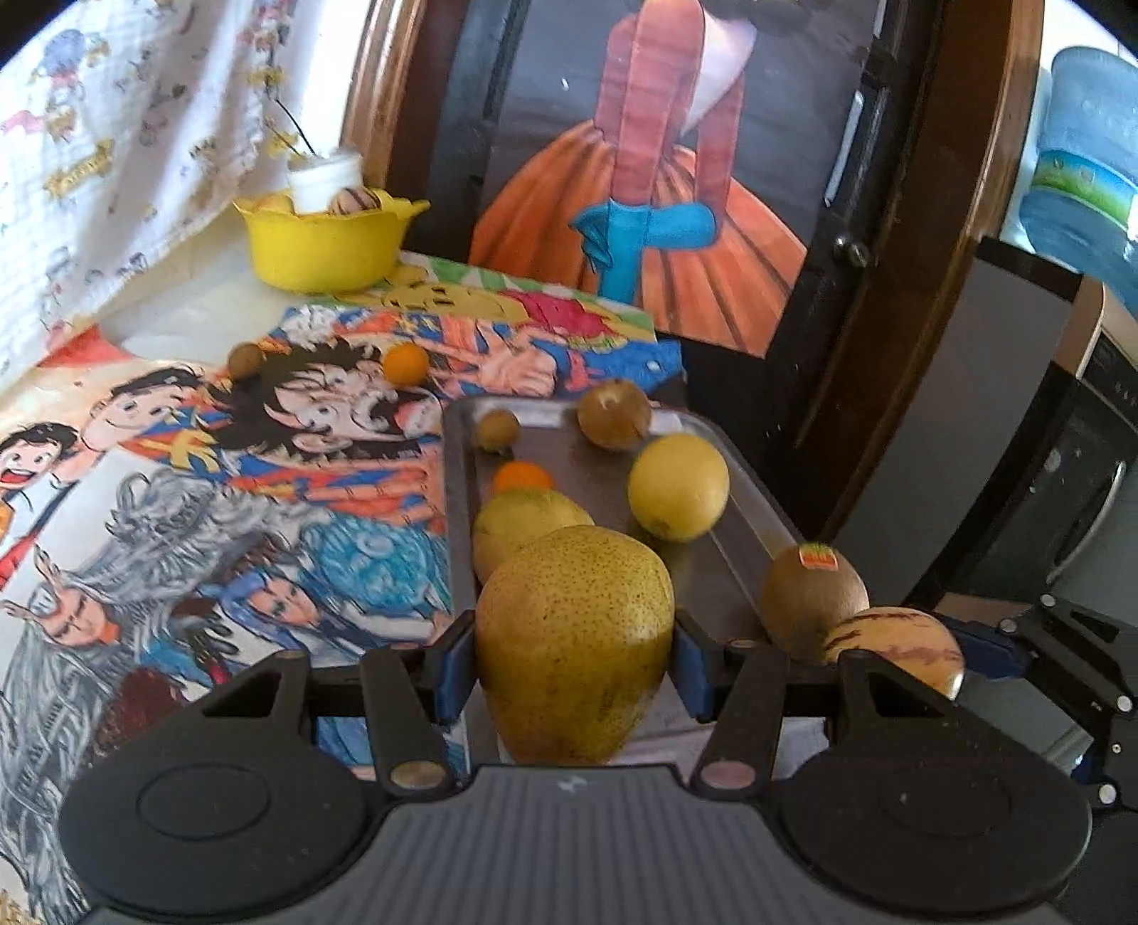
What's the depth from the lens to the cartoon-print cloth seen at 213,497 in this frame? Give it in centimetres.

22.6 centimetres

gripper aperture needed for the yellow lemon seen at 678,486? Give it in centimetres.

5.4 centimetres

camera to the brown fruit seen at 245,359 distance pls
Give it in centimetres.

32.2 centimetres

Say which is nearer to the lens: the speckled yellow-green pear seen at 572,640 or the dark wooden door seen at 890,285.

the speckled yellow-green pear

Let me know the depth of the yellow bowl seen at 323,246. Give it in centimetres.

43.2 centimetres

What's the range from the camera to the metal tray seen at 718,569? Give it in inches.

11.0 inches

